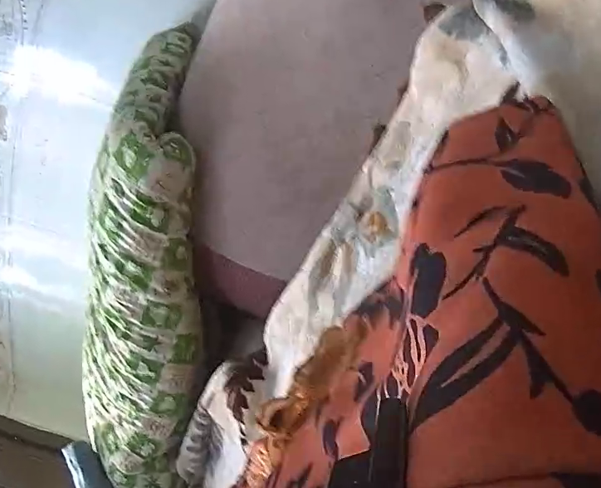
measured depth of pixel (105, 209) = 51.2 cm
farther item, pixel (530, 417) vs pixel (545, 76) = Pixel (545, 76)
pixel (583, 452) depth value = 7.9 cm
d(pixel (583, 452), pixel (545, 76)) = 18.8 cm
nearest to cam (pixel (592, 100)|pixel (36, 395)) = Pixel (592, 100)
